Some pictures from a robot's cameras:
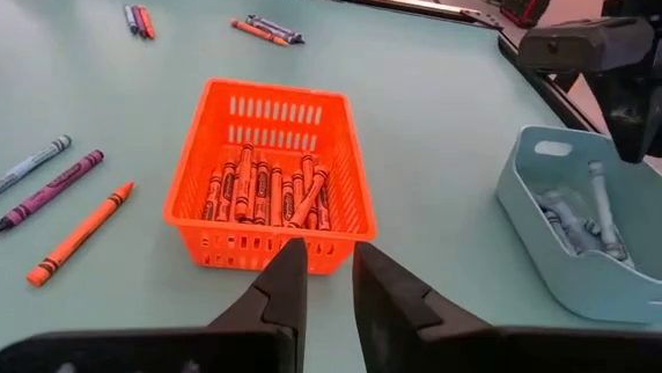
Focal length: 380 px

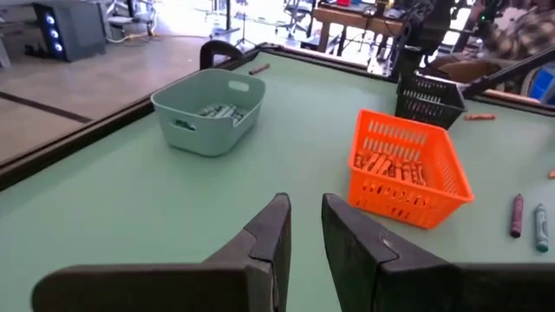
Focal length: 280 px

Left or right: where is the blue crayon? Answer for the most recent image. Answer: right
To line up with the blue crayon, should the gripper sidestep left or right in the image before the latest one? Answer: left
